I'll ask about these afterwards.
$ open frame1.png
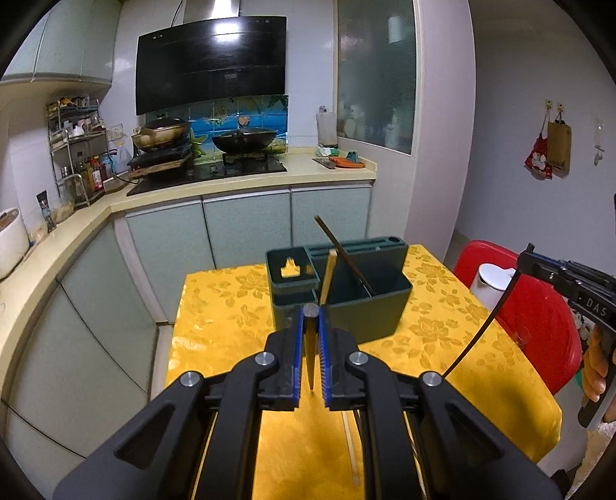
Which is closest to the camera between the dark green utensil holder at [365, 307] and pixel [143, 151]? dark green utensil holder at [365, 307]
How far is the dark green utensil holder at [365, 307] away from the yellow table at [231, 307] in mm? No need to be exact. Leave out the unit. 270
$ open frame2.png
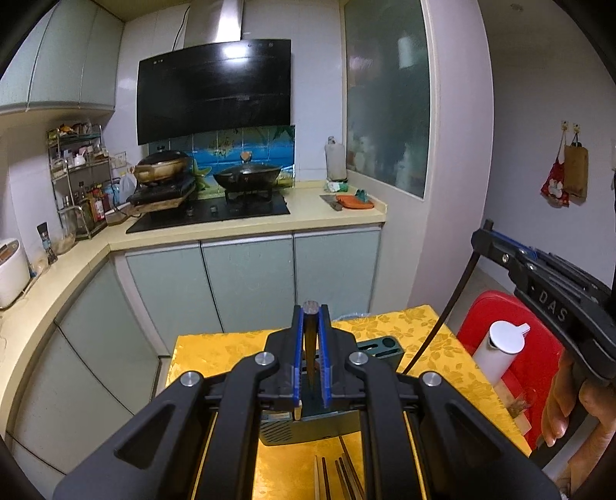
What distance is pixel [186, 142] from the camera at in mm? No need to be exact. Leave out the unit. 1119
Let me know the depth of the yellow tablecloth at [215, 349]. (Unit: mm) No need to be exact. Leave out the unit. 472
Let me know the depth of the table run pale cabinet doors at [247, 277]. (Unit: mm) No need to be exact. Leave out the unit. 962
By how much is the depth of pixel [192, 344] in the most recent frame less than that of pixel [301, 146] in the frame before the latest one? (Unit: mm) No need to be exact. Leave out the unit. 923
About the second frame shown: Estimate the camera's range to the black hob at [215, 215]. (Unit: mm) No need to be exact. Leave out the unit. 947
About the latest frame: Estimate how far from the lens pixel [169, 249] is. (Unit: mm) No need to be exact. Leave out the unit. 829
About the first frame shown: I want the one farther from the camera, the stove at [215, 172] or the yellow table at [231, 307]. stove
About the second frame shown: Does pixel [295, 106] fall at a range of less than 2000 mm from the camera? yes
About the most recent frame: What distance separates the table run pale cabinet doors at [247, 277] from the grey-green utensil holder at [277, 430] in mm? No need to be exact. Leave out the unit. 756
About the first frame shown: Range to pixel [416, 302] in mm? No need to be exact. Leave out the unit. 464
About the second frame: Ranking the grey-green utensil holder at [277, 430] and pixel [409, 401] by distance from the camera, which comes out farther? grey-green utensil holder at [277, 430]
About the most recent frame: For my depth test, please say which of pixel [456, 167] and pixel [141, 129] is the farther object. pixel [141, 129]
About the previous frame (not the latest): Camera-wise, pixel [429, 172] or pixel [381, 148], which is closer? pixel [429, 172]
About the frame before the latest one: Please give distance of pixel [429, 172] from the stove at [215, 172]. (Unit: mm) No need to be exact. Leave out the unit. 896
